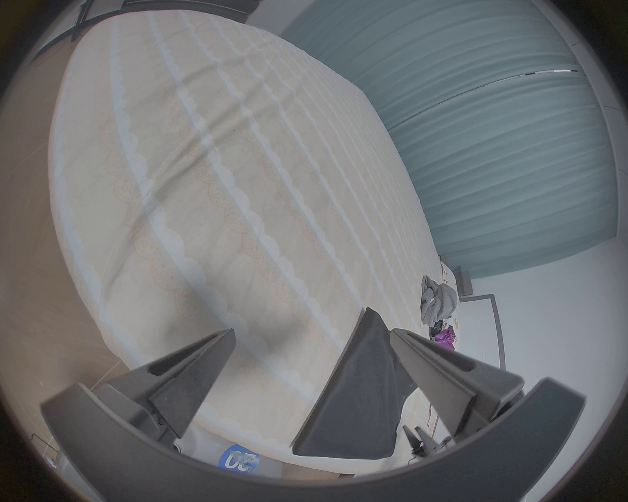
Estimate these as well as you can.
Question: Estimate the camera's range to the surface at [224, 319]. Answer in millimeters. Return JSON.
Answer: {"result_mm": 124}

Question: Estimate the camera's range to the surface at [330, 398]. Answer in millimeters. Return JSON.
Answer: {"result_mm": 164}

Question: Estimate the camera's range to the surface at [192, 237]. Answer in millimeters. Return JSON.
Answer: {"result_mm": 120}

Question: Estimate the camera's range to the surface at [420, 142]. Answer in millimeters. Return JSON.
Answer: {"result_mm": 1109}

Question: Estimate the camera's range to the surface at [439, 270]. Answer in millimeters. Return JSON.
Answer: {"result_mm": 1112}

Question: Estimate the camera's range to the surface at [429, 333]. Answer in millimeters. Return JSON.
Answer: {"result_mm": 595}

